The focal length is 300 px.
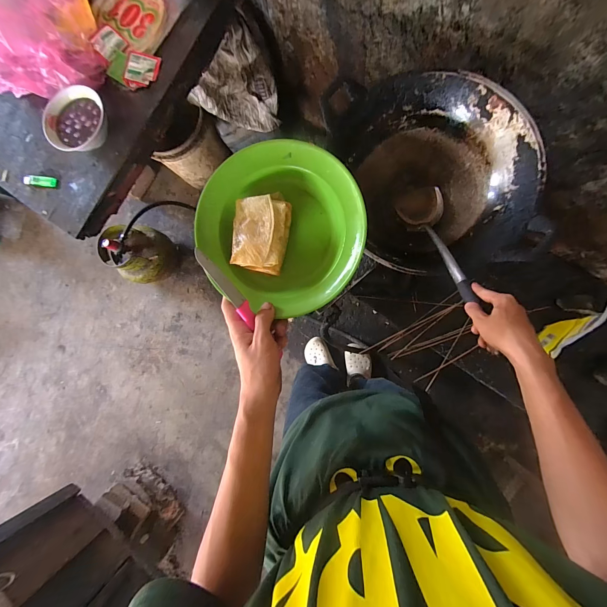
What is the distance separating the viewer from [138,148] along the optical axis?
2.685 ft

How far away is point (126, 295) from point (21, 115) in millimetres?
981

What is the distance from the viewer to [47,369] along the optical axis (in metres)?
1.754

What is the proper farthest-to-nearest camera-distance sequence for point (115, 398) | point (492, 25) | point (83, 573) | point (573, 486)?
point (115, 398) > point (83, 573) > point (492, 25) > point (573, 486)

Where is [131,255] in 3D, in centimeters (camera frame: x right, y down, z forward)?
(-79.5, -22.0, 140.0)

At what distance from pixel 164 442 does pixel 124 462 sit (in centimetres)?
23.9

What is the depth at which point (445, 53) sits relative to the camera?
2.770 feet

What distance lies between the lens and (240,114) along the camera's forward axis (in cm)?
128.2

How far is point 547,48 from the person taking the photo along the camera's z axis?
69.6 cm

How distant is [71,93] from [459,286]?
40.48 inches

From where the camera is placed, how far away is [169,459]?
1573mm

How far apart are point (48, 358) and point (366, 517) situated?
2.133m

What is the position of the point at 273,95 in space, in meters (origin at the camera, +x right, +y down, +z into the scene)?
(-0.124, -0.857, 1.246)

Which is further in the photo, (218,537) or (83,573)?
(83,573)

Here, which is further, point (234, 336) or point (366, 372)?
point (366, 372)

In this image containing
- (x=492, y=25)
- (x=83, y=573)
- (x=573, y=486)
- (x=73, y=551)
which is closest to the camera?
(x=573, y=486)

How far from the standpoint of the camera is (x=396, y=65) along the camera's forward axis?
3.183 ft

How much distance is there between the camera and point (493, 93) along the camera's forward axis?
2.146ft

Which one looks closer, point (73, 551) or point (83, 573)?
point (83, 573)

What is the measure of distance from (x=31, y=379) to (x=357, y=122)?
218.2cm

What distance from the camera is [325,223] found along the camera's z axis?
400 millimetres

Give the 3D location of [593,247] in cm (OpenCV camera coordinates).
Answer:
(116.8, -22.6, 121.8)

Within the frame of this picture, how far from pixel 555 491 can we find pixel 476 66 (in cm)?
99.4
